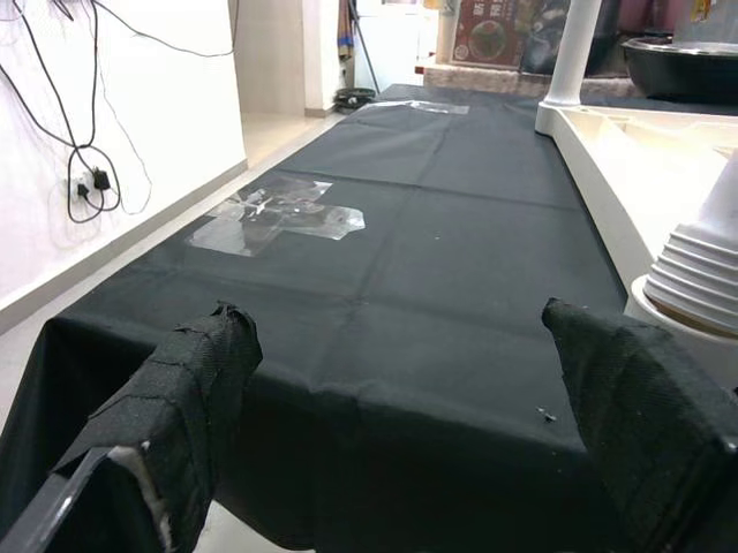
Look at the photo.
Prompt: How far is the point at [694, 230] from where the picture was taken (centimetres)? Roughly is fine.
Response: approximately 20 cm

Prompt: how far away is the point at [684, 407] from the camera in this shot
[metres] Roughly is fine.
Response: approximately 0.06 m

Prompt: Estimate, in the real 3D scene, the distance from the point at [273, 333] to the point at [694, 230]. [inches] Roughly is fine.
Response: approximately 8 in

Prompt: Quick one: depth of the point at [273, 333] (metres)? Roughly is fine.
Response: approximately 0.24 m

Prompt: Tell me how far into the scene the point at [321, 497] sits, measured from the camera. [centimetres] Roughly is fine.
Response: approximately 23 cm

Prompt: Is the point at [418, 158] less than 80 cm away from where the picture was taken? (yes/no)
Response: yes

